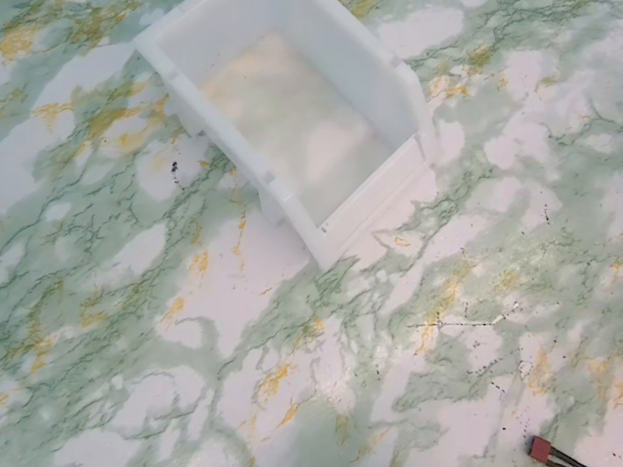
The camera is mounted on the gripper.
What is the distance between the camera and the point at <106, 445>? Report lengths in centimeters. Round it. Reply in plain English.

From the lens, the point at <106, 445> is about 35 cm away.

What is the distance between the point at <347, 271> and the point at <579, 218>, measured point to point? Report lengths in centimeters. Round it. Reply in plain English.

The actual distance between the point at <347, 271> and the point at <579, 218> is close to 19 cm.

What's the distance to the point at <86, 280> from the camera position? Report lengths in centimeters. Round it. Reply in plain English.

The distance from the camera to the point at <86, 280> is 37 cm.

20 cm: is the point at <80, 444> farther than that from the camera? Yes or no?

yes

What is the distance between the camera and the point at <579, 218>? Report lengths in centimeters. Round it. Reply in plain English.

Relative to the camera, the point at <579, 218> sits at a depth of 40 cm.

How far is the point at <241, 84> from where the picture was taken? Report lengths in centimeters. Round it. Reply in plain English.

The point at <241, 84> sits 41 cm from the camera.

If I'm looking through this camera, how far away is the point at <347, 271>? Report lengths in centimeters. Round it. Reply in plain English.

In camera coordinates, the point at <347, 271> has a depth of 38 cm.

